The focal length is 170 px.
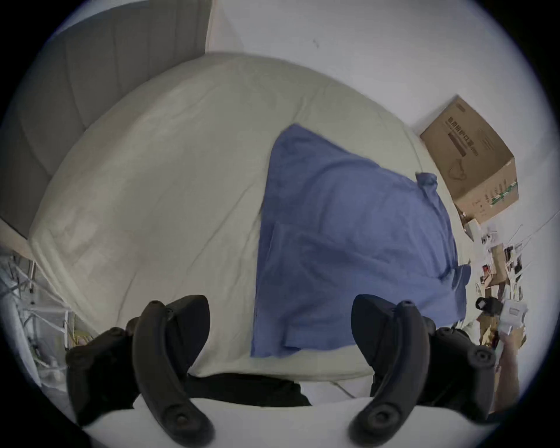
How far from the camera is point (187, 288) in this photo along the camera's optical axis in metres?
0.158

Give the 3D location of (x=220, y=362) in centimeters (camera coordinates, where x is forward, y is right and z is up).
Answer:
(13.3, -6.6, -15.2)

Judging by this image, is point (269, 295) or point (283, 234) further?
point (283, 234)

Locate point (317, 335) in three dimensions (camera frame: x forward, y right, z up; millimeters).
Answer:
(172, 46, -137)

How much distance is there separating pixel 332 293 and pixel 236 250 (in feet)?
0.440

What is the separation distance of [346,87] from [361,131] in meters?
0.526

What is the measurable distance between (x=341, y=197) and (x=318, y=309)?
183 mm

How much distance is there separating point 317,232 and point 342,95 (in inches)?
27.23

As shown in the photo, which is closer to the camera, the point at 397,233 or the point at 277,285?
the point at 277,285

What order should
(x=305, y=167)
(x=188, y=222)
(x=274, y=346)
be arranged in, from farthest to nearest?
(x=305, y=167) > (x=188, y=222) > (x=274, y=346)

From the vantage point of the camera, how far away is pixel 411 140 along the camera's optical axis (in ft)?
2.051

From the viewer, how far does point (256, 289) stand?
18.0 centimetres

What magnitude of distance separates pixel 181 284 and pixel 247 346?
0.100 metres

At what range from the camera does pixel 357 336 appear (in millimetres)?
76

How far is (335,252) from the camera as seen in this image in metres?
0.223

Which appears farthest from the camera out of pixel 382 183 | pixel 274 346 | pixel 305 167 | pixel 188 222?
pixel 382 183

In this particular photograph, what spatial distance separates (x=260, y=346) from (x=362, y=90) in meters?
1.191

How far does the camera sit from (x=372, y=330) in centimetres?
6.5

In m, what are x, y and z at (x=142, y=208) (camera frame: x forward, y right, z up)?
(0.174, -0.187, 0.022)

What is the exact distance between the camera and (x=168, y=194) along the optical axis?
0.630ft

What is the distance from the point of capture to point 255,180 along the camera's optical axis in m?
0.235

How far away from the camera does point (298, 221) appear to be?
0.749ft
